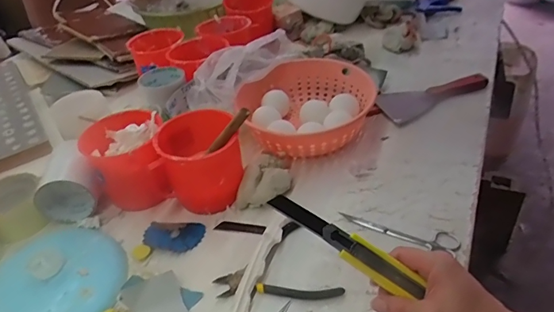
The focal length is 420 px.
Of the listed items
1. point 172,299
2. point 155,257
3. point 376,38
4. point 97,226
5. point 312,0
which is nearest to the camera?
point 172,299

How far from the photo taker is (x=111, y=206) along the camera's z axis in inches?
25.04

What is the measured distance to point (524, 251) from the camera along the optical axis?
4.440ft

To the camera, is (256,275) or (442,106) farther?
(442,106)

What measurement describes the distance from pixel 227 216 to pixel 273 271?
4.90 inches

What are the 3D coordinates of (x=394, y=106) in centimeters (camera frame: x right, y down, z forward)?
(21.6, -9.0, 77.3)

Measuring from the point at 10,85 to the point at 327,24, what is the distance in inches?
30.09

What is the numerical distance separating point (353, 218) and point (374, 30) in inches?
25.39

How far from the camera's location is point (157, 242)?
1.890ft

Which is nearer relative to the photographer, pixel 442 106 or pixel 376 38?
pixel 442 106

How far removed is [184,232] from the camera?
22.91 inches

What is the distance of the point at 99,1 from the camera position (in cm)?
137.8

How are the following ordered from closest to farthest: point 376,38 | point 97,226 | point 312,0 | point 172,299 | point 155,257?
1. point 172,299
2. point 155,257
3. point 97,226
4. point 376,38
5. point 312,0

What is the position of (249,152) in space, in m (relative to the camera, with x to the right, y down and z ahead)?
(-0.050, -0.007, 0.769)

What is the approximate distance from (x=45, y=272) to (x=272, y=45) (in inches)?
21.49

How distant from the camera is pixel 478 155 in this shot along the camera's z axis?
63.6cm

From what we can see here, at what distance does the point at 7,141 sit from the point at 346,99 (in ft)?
2.005

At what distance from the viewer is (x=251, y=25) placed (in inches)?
35.91

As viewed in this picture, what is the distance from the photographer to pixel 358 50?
892 mm

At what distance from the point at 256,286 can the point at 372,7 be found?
83.3 cm

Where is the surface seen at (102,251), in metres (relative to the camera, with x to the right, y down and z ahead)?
(-0.232, 0.127, 0.559)

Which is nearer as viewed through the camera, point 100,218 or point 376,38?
point 100,218

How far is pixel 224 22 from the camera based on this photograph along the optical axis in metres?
0.930
